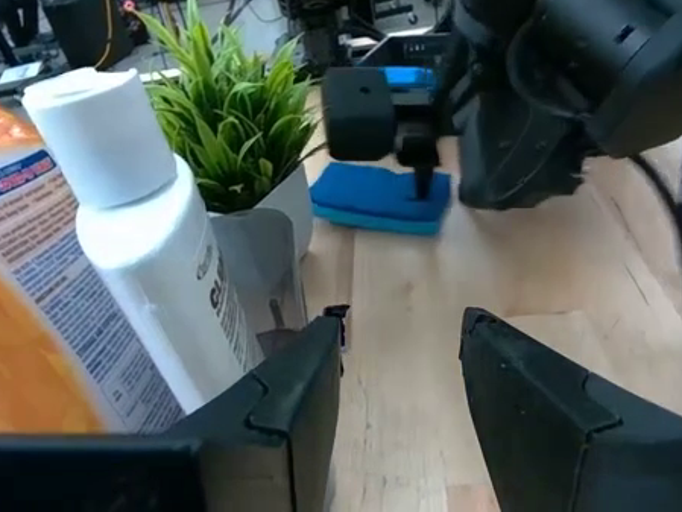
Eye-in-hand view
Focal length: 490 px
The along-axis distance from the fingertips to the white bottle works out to 13 millimeters.
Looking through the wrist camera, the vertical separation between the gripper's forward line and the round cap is 47 millimeters up.
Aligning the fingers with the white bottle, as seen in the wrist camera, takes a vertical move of 17 millimeters up.
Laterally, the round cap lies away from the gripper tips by 71 millimeters to the left.
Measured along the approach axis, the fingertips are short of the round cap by 17 millimeters.
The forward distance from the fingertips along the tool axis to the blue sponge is 268 millimeters.
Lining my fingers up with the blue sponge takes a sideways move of 8 millimeters to the left.
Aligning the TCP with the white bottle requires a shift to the left.
